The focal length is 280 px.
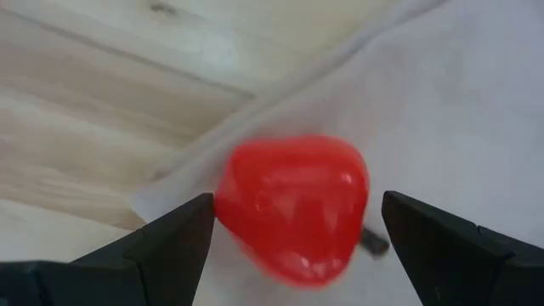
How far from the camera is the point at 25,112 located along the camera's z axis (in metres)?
0.120

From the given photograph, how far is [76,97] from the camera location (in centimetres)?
12.3

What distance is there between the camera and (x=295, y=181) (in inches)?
3.80

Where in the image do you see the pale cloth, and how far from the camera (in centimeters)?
[460,101], 14.2 centimeters

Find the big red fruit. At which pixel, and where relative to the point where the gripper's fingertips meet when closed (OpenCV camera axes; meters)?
(292, 206), offset (-0.004, 0.000, -0.013)

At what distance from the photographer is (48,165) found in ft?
0.405

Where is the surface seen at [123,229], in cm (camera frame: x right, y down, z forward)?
(-7.1, 3.6, 13.1)

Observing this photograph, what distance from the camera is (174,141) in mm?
130

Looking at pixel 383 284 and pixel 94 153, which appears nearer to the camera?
pixel 94 153

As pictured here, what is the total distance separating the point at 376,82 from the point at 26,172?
6.54 inches

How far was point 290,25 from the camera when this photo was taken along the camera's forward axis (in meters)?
0.134

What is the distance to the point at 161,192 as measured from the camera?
121 mm

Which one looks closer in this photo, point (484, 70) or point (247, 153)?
point (247, 153)

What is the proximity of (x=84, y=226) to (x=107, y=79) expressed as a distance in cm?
6.9

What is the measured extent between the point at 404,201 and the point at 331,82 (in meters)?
0.063

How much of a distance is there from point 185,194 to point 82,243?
0.186 feet

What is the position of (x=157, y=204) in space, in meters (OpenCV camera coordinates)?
(-0.051, 0.022, 0.122)

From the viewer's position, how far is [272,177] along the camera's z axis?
98mm
